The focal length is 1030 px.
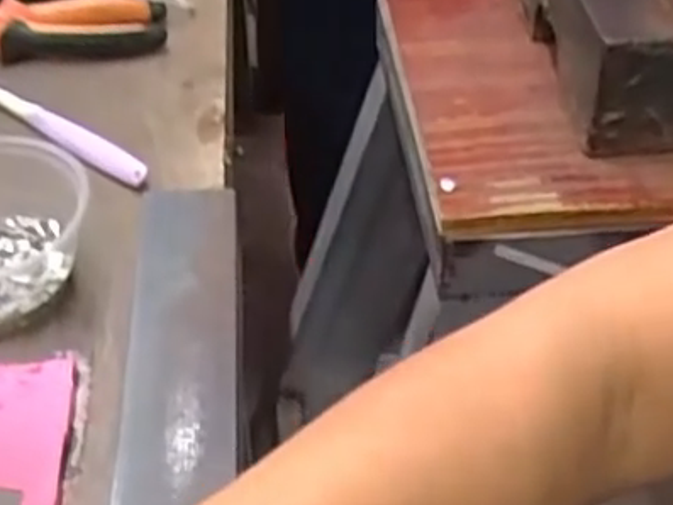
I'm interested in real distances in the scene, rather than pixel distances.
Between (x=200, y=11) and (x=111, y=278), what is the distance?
0.888ft

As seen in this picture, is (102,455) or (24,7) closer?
(102,455)

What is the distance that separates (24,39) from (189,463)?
349 mm

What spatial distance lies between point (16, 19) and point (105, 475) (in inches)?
13.69

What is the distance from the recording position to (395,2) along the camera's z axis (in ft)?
2.542

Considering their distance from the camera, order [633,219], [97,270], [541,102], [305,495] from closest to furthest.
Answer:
[305,495]
[97,270]
[633,219]
[541,102]

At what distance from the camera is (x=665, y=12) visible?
583mm

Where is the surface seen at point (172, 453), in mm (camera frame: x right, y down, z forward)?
(-67, 82, 416)

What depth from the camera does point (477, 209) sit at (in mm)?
590

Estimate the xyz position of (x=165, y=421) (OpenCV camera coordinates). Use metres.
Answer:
(-0.072, 0.070, 0.426)

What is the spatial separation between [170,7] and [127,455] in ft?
1.183

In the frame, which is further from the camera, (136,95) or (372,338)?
(372,338)

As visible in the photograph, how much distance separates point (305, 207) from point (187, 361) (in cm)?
82.9

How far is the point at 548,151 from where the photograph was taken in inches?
24.73

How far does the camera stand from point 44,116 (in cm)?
58.1

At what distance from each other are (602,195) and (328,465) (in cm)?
32.9

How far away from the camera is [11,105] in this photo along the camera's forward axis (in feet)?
1.958

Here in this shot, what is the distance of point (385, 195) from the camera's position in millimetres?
936

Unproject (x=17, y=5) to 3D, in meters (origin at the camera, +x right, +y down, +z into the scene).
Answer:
(-0.208, -0.161, 0.650)

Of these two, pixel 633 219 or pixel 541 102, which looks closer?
pixel 633 219

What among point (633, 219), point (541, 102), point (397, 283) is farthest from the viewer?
point (397, 283)

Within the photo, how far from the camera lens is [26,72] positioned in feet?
2.053

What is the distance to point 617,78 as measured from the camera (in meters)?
0.585
